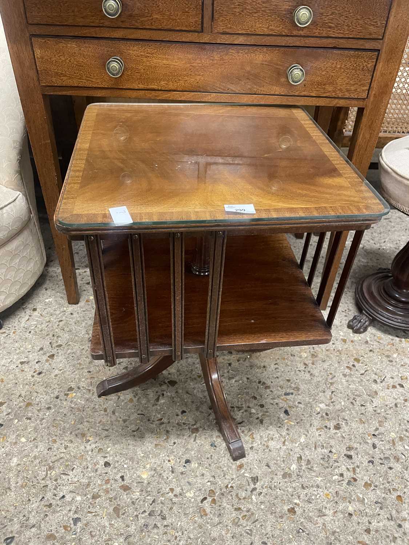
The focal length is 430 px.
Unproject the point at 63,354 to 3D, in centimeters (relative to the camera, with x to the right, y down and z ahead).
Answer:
(-44, 26, 135)

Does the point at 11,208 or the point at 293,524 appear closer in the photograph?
the point at 293,524

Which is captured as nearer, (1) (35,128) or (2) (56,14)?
(2) (56,14)

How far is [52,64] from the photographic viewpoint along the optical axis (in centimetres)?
105

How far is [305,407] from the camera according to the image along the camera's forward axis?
4.03 ft

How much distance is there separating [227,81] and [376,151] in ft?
5.33

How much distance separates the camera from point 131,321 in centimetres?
96

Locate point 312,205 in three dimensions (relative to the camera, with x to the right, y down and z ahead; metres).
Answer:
(0.19, -0.12, 0.76)

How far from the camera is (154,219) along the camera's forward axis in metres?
0.70

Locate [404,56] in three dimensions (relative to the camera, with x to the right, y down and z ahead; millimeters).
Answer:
(710, -764, 1516)

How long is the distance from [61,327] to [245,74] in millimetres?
970

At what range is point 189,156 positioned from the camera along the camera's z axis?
2.90 feet

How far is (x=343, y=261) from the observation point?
172 centimetres

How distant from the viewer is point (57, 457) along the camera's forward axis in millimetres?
1087

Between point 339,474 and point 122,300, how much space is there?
70 centimetres

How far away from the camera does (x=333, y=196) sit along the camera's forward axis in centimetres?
79

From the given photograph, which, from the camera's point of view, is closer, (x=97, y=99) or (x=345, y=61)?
(x=345, y=61)

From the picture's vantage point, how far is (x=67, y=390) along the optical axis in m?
1.25

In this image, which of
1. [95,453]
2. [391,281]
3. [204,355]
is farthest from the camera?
[391,281]

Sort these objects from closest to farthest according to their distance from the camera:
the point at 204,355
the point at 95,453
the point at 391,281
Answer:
1. the point at 204,355
2. the point at 95,453
3. the point at 391,281

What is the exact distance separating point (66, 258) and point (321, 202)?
94 centimetres

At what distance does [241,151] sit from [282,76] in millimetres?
314

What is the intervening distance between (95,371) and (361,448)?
2.58 feet
